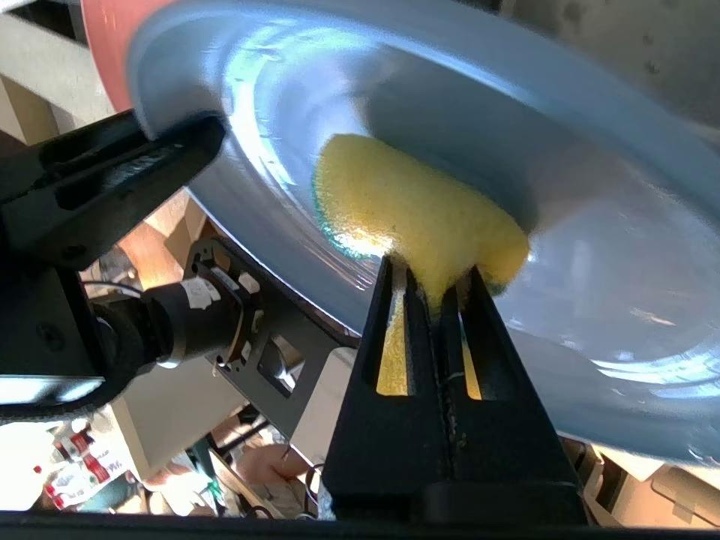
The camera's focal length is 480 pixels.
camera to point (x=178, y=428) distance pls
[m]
1.581
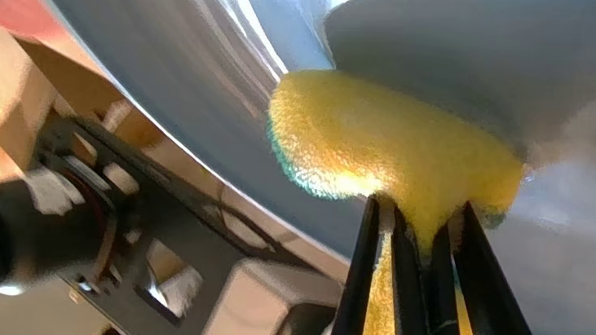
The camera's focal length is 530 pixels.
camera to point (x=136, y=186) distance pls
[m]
0.441
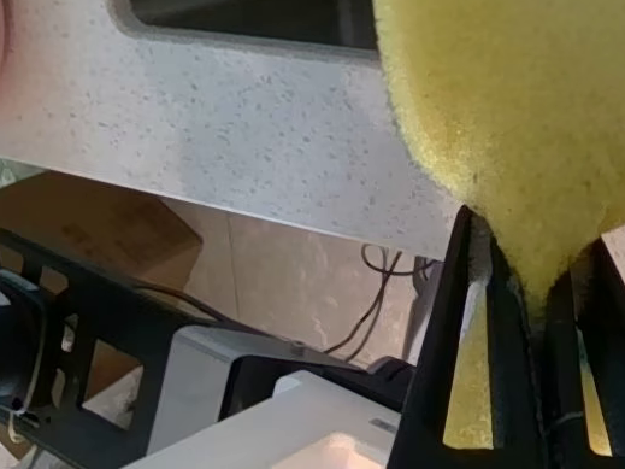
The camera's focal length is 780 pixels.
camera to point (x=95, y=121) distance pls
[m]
0.519
